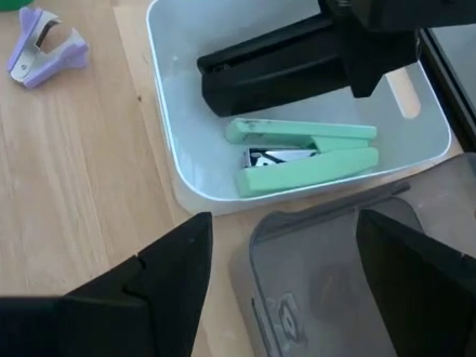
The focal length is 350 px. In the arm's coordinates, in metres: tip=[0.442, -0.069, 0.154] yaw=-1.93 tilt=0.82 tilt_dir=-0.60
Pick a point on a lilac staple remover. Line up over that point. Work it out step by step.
Lilac staple remover: pixel (34, 65)
Where the gripper would land: (210, 278)
Gap right in the image: about -0.138 m
Gap up in the image: about 0.136 m
Image right, in the arm's axes = (cos(yaw), sin(yaw)) = (cos(-1.93), sin(-1.93)) = (-0.352, -0.936)
Image up, in the arm's axes = (-sin(yaw), cos(yaw)) = (0.936, -0.352)
Move = gap right * image right + gap up * image up = -0.138 * (-0.352, -0.936) + 0.136 * (0.936, -0.352) = (0.176, 0.081) m
Goal = tip + move = (0.442, -0.069) + (0.176, 0.081) = (0.618, 0.012) m
Distance to move = sqrt(0.176^2 + 0.081^2) = 0.194 m
Lined up already (within 0.02 m)? 0.194 >= 0.02, so no
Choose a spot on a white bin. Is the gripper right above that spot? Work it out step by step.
White bin: pixel (199, 22)
Where the gripper would land: (210, 278)
Gap right in the image: about -0.027 m
Gap up in the image: about 0.161 m
Image right, in the arm's axes = (cos(yaw), sin(yaw)) = (cos(-1.93), sin(-1.93)) = (-0.352, -0.936)
Image up, in the arm's axes = (-sin(yaw), cos(yaw)) = (0.936, -0.352)
Move = gap right * image right + gap up * image up = -0.027 * (-0.352, -0.936) + 0.161 * (0.936, -0.352) = (0.160, -0.031) m
Goal = tip + move = (0.442, -0.069) + (0.160, -0.031) = (0.602, -0.100) m
Distance to move = sqrt(0.160^2 + (-0.031)^2) = 0.163 m
Lined up (within 0.02 m)? 0.163 >= 0.02, so no
